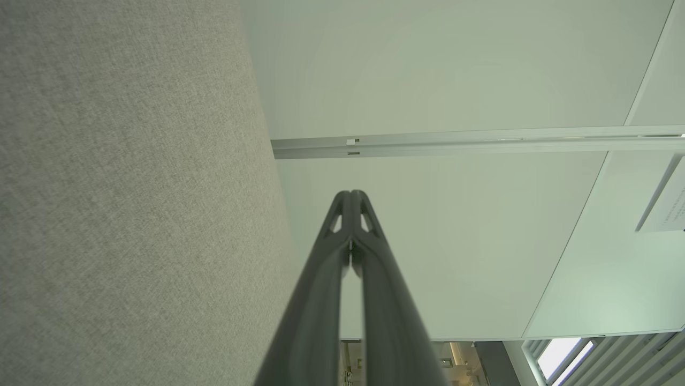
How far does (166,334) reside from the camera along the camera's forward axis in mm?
181

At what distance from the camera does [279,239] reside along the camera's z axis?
1.374ft

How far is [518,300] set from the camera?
1.004 m

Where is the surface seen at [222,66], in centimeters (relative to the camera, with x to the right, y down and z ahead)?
(-12.5, -12.0, 26.8)

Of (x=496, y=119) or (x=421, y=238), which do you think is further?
(x=421, y=238)

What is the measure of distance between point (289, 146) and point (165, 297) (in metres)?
0.607

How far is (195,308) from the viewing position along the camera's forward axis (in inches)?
8.31

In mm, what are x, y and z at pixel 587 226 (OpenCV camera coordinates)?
(797, 146, 820)

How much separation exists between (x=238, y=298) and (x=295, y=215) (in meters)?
0.610

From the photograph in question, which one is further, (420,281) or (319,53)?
(420,281)

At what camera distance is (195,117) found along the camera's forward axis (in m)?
0.220

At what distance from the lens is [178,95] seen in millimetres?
200

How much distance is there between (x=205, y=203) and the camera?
0.231 meters

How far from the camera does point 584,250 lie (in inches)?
34.14

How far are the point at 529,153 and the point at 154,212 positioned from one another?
84.3cm

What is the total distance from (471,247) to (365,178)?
452mm

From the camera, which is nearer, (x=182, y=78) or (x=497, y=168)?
(x=182, y=78)

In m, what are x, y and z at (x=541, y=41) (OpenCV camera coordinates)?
(0.450, -0.317, 0.574)

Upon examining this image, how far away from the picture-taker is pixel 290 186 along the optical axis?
834mm

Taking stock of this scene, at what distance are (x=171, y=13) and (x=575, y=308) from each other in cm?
148.7

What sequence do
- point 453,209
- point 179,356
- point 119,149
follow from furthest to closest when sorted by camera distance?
1. point 453,209
2. point 179,356
3. point 119,149

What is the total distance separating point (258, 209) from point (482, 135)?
614mm

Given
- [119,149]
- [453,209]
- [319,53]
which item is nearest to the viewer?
[119,149]
